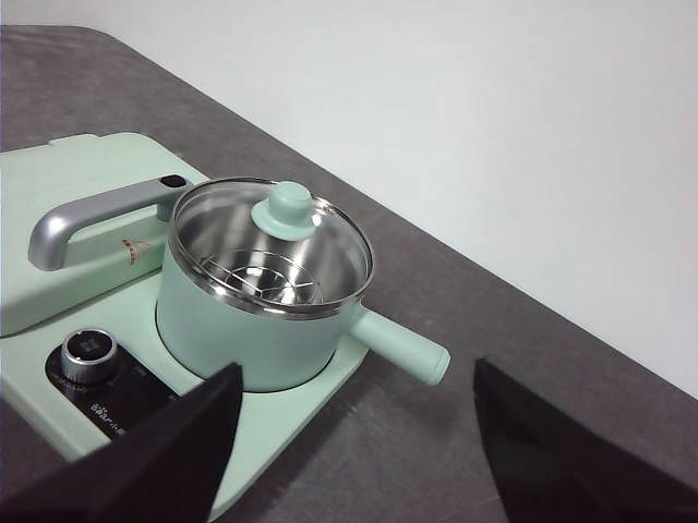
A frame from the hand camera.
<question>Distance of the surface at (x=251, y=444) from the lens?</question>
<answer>about 33.7 centimeters</answer>
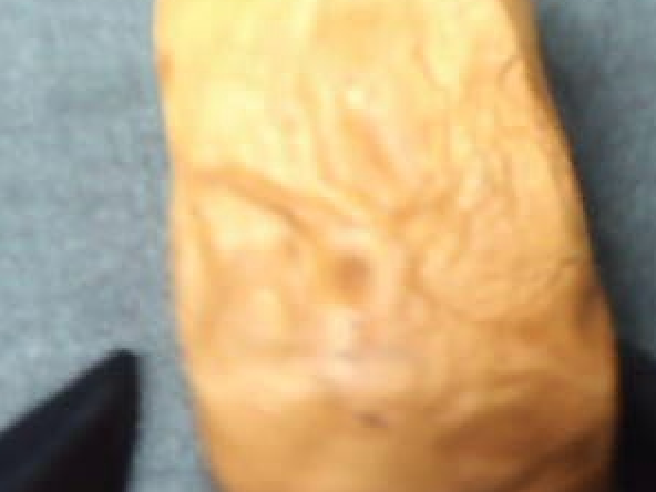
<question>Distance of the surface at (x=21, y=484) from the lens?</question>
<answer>about 9.4 centimeters</answer>
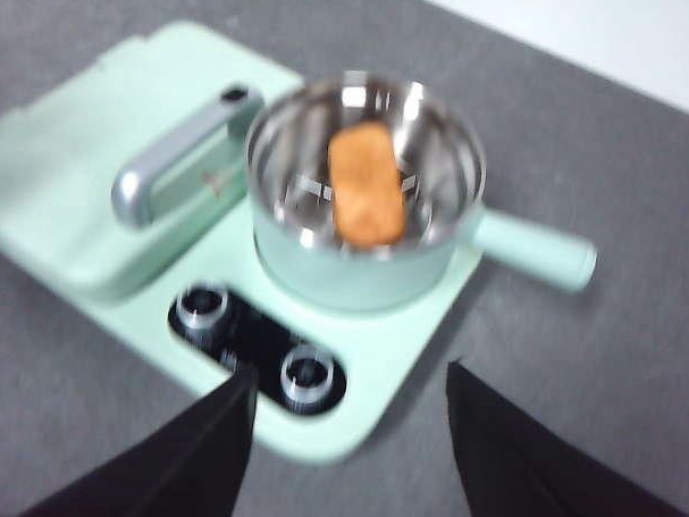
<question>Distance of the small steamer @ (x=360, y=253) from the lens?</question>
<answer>about 29.1 centimeters</answer>
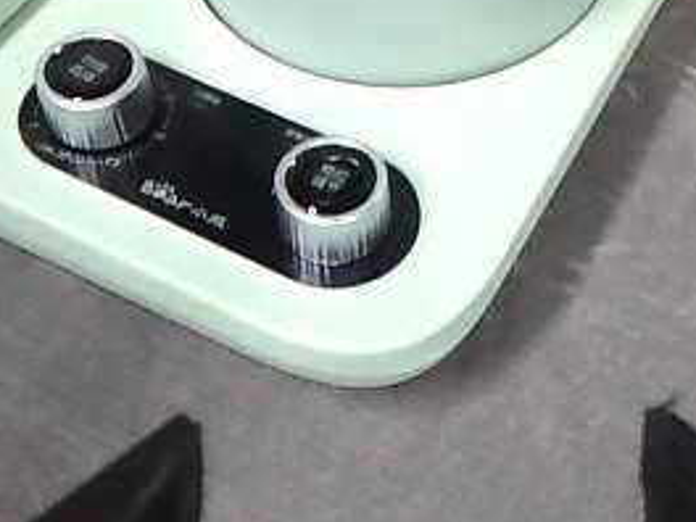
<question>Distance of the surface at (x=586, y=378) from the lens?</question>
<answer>about 38.6 centimeters</answer>
